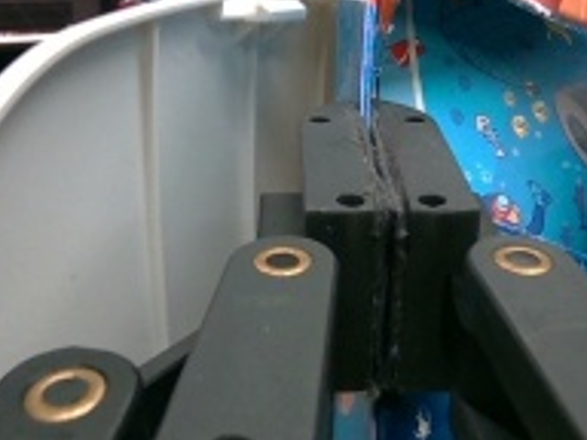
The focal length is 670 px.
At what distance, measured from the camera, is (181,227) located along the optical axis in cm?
13.6

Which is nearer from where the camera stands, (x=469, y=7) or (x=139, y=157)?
(x=139, y=157)

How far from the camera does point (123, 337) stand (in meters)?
0.128

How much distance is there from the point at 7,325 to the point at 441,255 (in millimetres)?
67

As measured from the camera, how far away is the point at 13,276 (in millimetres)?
104

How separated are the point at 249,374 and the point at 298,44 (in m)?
0.106

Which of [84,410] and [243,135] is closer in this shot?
[84,410]

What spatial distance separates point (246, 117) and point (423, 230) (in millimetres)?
70

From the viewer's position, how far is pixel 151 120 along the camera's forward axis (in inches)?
4.80

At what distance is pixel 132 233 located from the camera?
0.125 m

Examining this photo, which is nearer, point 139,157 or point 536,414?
point 536,414

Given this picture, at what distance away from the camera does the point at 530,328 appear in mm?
68

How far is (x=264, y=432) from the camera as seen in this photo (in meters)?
0.056

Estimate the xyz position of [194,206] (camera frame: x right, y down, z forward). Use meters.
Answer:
(-0.020, -0.003, 0.138)

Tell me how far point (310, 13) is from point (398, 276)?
0.278ft

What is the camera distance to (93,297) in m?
0.120

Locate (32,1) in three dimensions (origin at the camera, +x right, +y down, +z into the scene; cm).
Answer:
(-69.6, -58.4, 175.3)
